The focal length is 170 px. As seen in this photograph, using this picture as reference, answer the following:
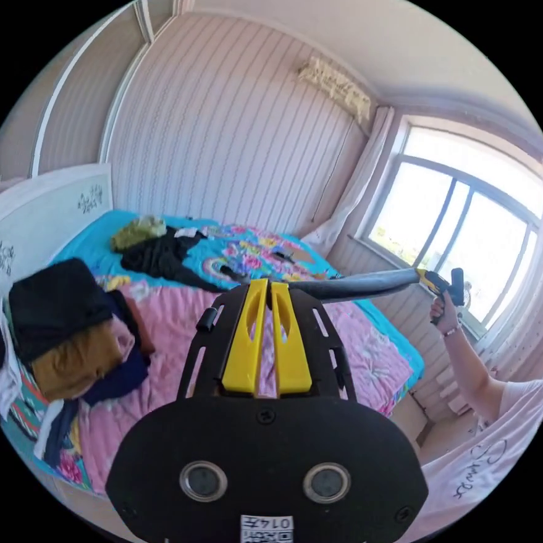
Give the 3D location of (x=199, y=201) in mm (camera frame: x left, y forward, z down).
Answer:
(974, 2154, -964)

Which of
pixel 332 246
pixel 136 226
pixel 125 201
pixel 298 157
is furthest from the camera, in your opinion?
pixel 332 246

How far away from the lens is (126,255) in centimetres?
108.0

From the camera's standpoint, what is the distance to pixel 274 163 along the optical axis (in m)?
2.21

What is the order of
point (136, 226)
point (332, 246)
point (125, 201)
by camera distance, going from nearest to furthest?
point (136, 226) → point (125, 201) → point (332, 246)

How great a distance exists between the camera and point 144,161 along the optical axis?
155.3cm

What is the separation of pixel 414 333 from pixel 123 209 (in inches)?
164.59

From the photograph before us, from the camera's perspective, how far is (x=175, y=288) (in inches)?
40.51

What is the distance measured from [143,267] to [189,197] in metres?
1.41

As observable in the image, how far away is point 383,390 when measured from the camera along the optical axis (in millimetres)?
805

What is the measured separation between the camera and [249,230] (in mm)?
2452

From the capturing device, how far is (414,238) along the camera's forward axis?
2.05m

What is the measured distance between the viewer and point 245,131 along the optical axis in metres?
1.82

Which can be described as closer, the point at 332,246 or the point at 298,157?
the point at 298,157

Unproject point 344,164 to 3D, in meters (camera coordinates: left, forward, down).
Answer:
(-1.232, 2.499, -1.845)

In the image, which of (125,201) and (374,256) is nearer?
(125,201)

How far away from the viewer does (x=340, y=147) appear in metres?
2.31

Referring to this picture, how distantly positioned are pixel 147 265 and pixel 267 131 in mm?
2175

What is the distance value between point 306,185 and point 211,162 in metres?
1.47

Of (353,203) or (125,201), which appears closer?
(125,201)

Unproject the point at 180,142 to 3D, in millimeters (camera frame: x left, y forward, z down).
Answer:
(1112, 1614, -1586)

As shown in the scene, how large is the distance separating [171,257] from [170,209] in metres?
1.23

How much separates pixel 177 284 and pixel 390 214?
3.09 metres
